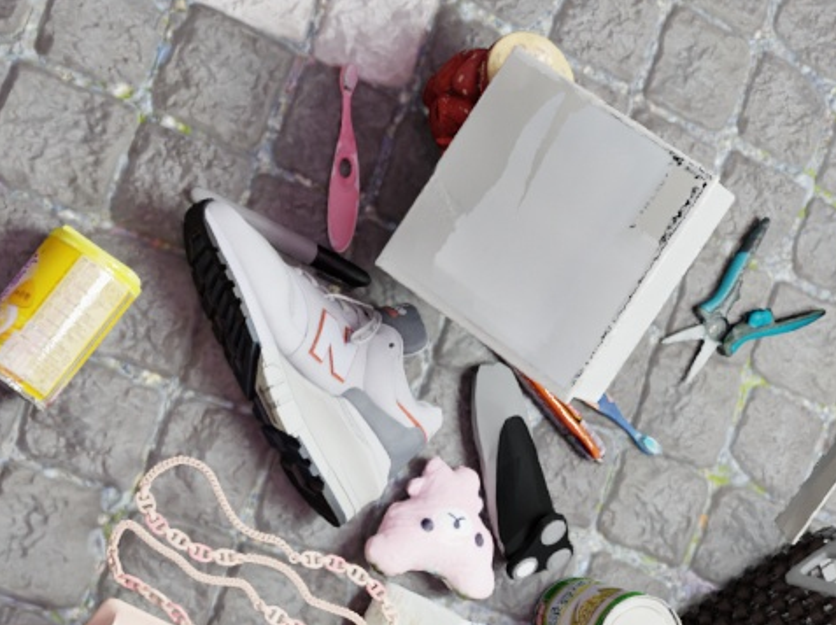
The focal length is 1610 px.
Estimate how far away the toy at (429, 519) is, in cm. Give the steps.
Edge pixels: (463, 466), (464, 598)
True size across the view ≈ 9.4 cm
Size in pixels = √((464 − 463)² + (598 − 466)²) = 132 px
Distance from the camera = focal length × true size / size in pixels = 1610 × 9.4 / 132 = 114.7 cm
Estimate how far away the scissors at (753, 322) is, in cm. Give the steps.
Edge pixels: (689, 382), (812, 308)
True size across the view ≈ 11.3 cm
Size in pixels = √((812 − 689)² + (382 − 308)²) = 144 px
Distance from the camera = focal length × true size / size in pixels = 1610 × 11.3 / 144 = 126.3 cm
